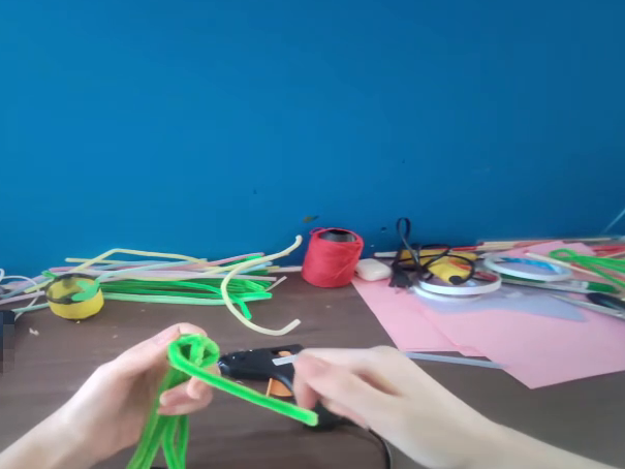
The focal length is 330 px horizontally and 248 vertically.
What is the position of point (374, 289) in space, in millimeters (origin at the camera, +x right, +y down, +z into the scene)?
(81, 100, 481)

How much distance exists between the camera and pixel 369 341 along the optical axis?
1.219 ft

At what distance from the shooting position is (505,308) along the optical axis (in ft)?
1.54

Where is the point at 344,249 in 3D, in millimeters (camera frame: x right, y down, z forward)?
(37, 25, 447)

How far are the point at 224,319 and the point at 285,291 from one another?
111mm

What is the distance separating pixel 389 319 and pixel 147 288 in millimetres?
306

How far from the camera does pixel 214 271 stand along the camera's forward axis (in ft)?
1.42

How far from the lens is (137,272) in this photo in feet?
1.31

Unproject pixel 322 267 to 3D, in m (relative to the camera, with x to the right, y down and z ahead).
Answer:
(0.013, 0.056, 0.455)

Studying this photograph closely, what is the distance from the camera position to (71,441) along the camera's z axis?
0.13m

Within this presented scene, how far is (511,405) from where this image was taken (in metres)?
0.32

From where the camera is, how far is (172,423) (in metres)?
0.17

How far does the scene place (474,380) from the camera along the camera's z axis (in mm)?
345

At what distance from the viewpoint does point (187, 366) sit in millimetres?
146

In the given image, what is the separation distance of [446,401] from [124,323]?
329mm

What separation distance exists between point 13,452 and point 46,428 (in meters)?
0.02

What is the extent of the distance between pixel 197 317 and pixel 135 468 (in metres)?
0.23
